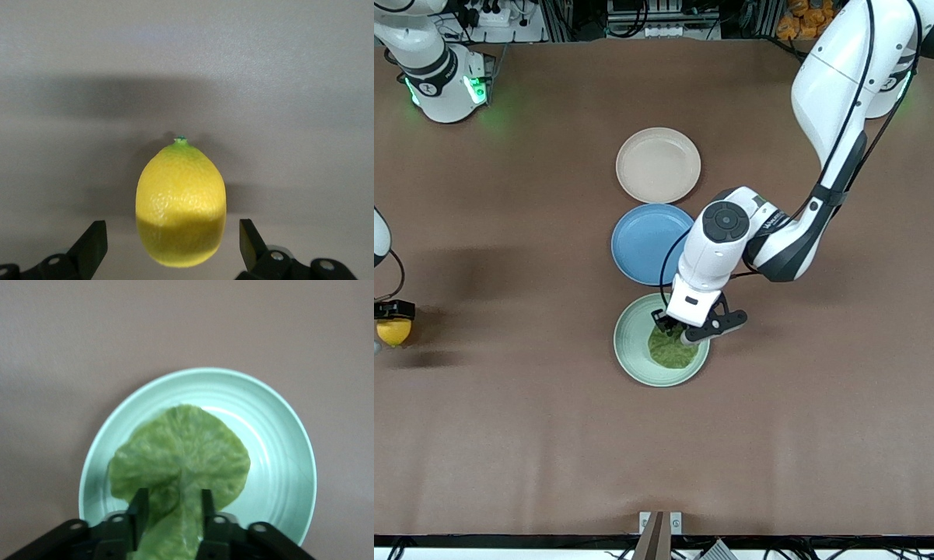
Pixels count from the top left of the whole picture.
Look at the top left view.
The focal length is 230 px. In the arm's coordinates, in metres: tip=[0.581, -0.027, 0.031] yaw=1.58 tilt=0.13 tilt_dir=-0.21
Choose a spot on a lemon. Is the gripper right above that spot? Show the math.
Lemon: at (181, 204)
Going straight down, the gripper lands at: (173, 223)
Error right in the picture ~ 0.008 m
Error up in the picture ~ 0.030 m
Picture right, in the arm's axes = (cos(yaw), sin(yaw)) = (cos(1.58), sin(1.58)) = (-0.009, 1.000)
Picture up, in the arm's axes = (-sin(yaw), cos(yaw)) = (-1.000, -0.009)
Move = error right * picture right + error up * picture up = 0.008 * (-0.009, 1.000) + 0.030 * (-1.000, -0.009) = (-0.030, 0.008) m
New position = tip + move = (0.581, -0.027) + (-0.030, 0.008) = (0.551, -0.019) m
Length of the move = sqrt((-0.030)**2 + 0.008**2) = 0.031 m
Lined up (within 0.02 m)? 0.031 >= 0.02, so no
